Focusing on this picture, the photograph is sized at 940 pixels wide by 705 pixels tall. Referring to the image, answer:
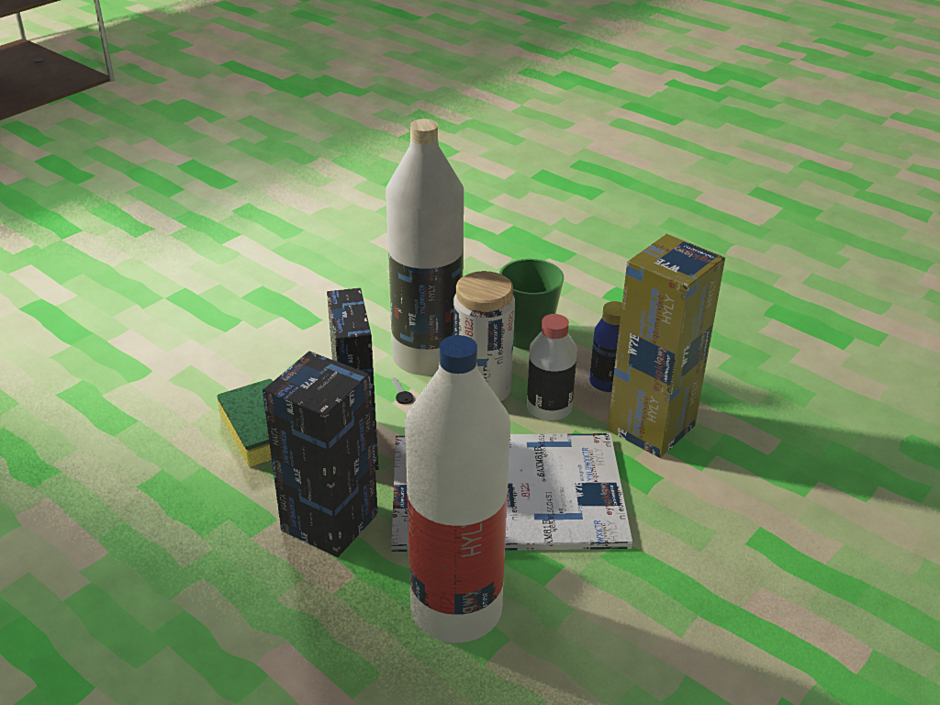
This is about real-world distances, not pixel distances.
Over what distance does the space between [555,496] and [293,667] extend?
1.082 ft

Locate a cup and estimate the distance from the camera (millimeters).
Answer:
[532,303], 1318 millimeters

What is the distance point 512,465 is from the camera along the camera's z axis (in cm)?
118.9

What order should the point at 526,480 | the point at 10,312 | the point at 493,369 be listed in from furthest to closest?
the point at 10,312, the point at 493,369, the point at 526,480

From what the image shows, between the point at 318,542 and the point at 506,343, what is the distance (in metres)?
0.313

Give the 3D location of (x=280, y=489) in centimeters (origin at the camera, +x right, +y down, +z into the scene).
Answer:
(-18.8, 13.6, 108.0)

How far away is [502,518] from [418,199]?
1.322 feet

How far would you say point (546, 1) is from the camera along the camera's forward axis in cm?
239.7

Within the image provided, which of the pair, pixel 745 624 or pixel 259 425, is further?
pixel 259 425

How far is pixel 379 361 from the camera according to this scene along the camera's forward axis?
135.1 cm

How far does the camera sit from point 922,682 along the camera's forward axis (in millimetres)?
981

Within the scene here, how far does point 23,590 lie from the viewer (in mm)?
1053

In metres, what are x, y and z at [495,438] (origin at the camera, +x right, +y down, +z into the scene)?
(0.020, 0.070, 0.880)

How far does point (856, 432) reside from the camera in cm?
125.4

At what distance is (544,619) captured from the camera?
1033 millimetres

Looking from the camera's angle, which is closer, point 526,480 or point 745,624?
point 745,624

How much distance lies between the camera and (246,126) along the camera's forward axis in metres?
1.878

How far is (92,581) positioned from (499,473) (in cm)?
44.3
